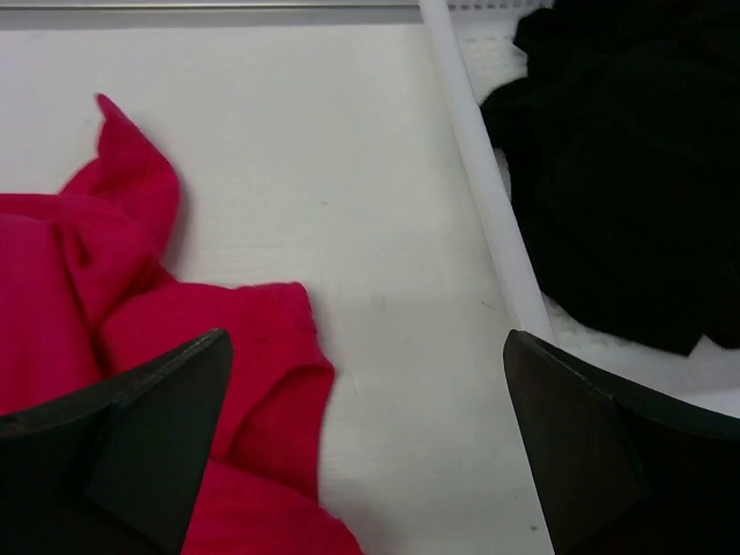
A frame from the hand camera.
- How far back from the lens is the spot at <413, 339>?
- 26.5 centimeters
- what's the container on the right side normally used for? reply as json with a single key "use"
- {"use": "holding or carrying things like laundry"}
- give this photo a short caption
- red cloth beside a basket of black fabric
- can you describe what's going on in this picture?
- a crumpled bright pinkish-red cloth lies on a white surface on the left, and a white basket with black fabric in it sits on the right. two dark gripper fingers reach in from the bottom corners, and neither seems to be holding anything clearly.
